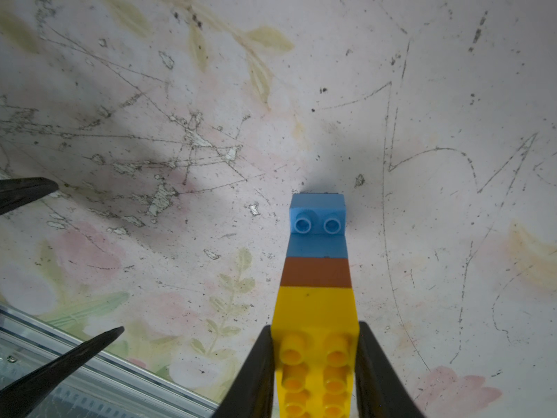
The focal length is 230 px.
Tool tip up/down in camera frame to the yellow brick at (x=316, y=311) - up
